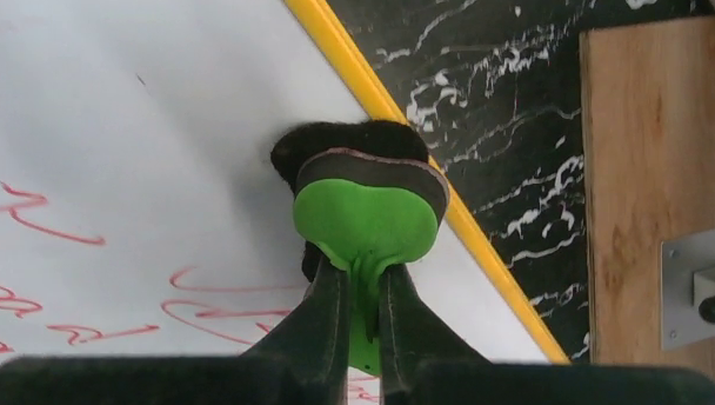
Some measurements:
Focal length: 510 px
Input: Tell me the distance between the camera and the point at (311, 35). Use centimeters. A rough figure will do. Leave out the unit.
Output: 10
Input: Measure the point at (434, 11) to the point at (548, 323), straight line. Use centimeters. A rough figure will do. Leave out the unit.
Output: 26
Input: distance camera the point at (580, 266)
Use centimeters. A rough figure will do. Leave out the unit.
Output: 41
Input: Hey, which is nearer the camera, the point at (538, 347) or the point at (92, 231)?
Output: point at (92, 231)
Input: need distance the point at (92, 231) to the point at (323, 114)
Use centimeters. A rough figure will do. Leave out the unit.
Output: 8
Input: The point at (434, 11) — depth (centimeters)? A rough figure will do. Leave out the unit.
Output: 34
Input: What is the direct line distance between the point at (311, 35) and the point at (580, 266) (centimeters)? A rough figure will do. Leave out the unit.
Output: 37
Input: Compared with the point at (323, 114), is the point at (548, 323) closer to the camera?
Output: No.
